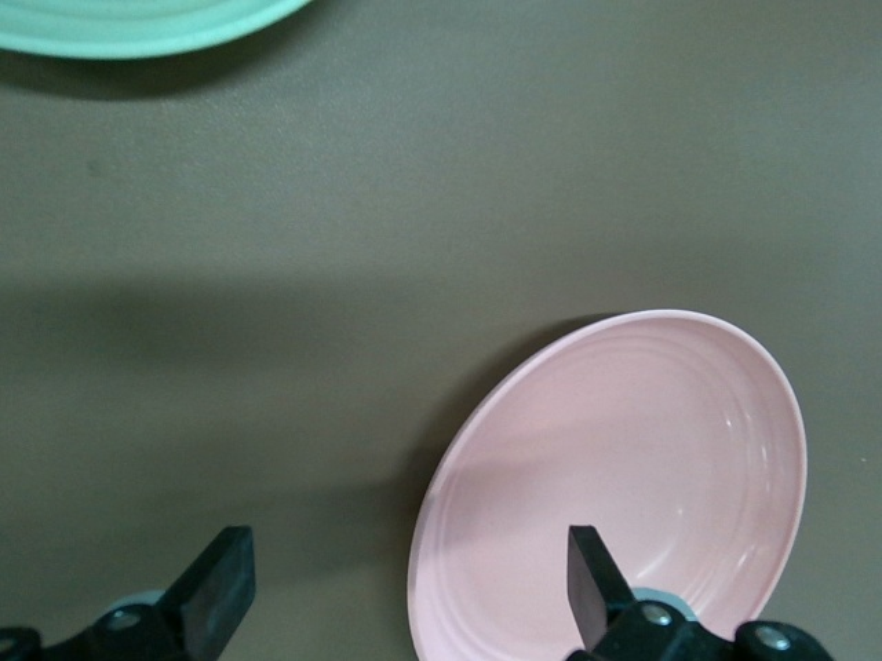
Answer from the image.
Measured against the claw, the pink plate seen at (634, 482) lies right.
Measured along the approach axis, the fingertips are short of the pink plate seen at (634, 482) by 3.2 in.
